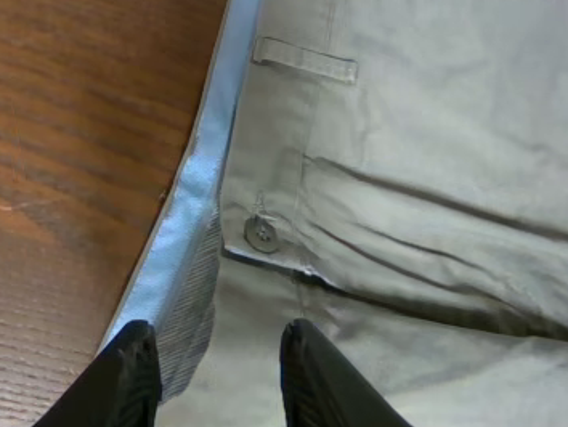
To centre the fabric located at (478,159) by trimming the frame, which side should I trim, left or right? Answer: left
To find the fabric located at (478,159) in a copy of this photo flipped top-to-bottom, should you look on the right or left? Answer: right
